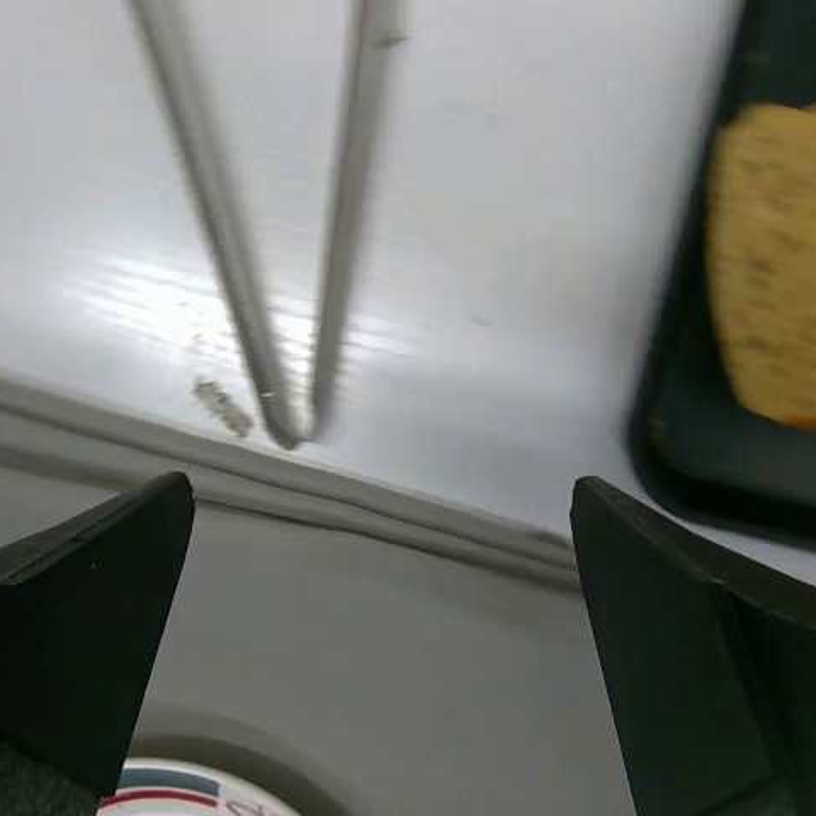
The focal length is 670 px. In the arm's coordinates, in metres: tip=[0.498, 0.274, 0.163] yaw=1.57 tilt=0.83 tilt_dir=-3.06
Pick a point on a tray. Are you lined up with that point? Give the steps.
Tray: at (716, 463)
Going straight down, the gripper lands at: (420, 434)
Offset right in the picture: about 0.120 m
Offset up in the picture: about -0.011 m
Picture right, in the arm's axes = (cos(yaw), sin(yaw)) = (cos(1.57), sin(1.57)) = (0.001, 1.000)
Picture up, in the arm's axes = (-sin(yaw), cos(yaw)) = (-1.000, 0.001)
Move = offset right * picture right + offset up * picture up = 0.120 * (0.001, 1.000) + (-0.011) * (-1.000, 0.001) = (0.011, 0.120) m
Goal = tip + move = (0.498, 0.274) + (0.011, 0.120) = (0.509, 0.394) m
Length of the move = sqrt(0.011^2 + 0.120^2) = 0.121 m
Lined up (within 0.02 m)? 0.121 >= 0.02, so no
